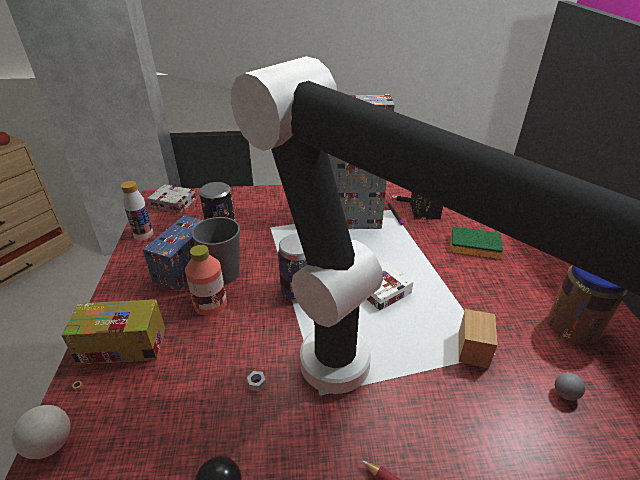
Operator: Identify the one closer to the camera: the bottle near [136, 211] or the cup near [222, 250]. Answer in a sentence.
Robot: The cup is nearer the lens.
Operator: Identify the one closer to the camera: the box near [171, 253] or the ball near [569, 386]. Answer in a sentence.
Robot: The ball is nearer the lens.
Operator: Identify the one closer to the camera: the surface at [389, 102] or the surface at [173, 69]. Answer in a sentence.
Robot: The surface at [389, 102] is nearer the lens.
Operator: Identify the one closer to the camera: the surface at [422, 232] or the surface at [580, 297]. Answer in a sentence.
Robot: The surface at [580, 297] is nearer the lens.
